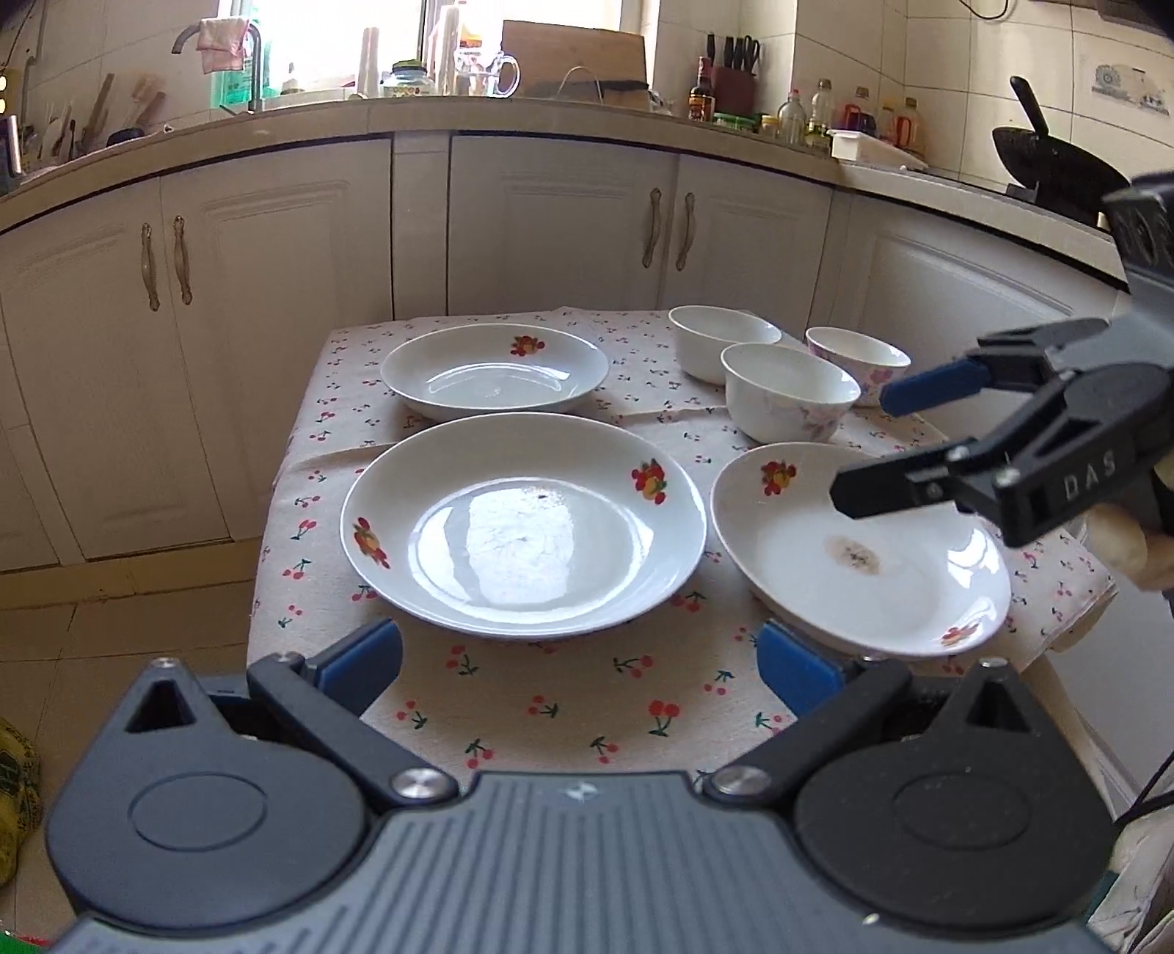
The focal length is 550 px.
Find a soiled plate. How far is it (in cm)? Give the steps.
Position in the image: (499, 525)
Endpoints: (342, 510), (703, 541)
Size in pixels = sqrt((703 - 342)^2 + (541 - 510)^2) = 362 px
Real size: about 17.4 cm
Distance = focal length * real size / size in pixels = 550 * 17.4 / 362 = 26.4 cm
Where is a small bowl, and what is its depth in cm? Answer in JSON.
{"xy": [695, 349], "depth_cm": 45.6}
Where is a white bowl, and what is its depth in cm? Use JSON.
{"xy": [768, 405], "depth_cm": 35.5}
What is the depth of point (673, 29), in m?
1.007
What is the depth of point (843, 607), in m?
0.249
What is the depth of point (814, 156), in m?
0.794
